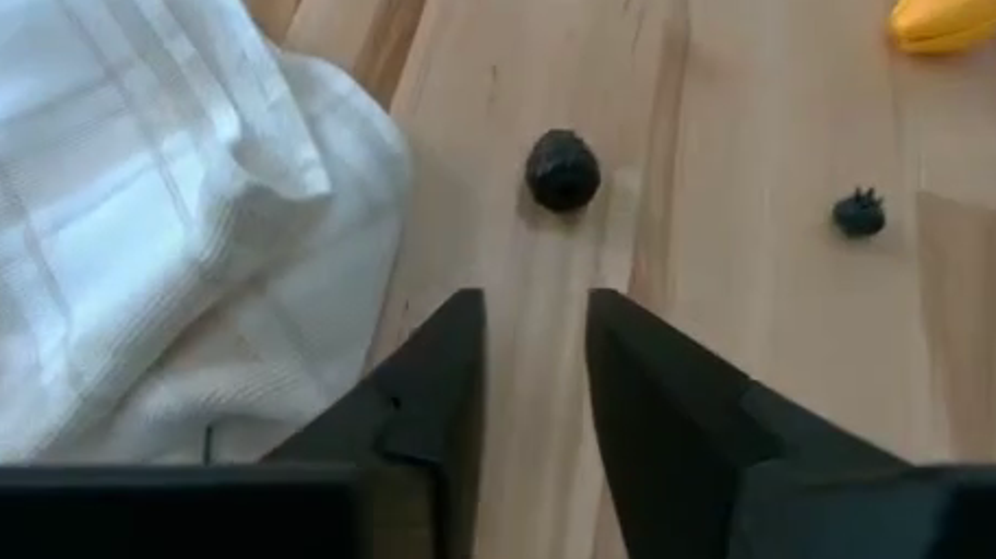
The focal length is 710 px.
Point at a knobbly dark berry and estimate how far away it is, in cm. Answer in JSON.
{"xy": [562, 171], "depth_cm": 21.7}
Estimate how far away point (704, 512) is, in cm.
6.5
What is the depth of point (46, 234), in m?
0.191
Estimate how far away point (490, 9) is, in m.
0.266
